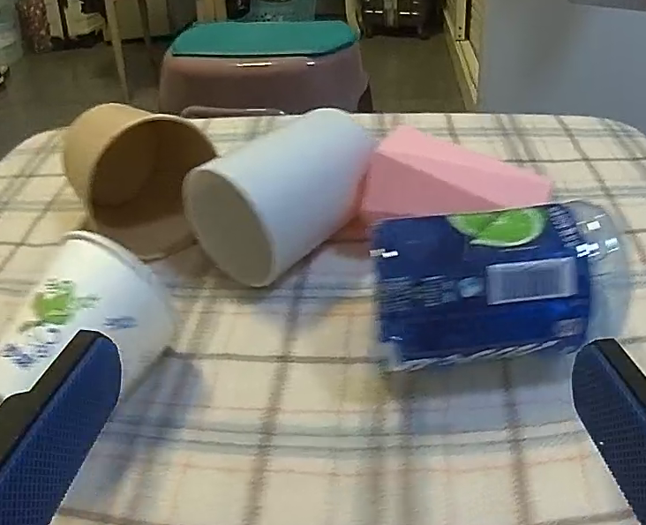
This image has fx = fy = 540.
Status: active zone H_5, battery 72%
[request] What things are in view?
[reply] There are three cups, a pink block, a bottle with a blue label, a checked tablecloth and a stool in view.
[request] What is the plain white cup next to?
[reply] The plain white cup is next to the brown cup and the pink block.
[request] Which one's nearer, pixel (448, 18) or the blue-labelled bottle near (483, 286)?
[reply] the blue-labelled bottle near (483, 286)
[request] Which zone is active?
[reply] The active zone is H_5.
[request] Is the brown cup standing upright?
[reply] No, it's on its side.
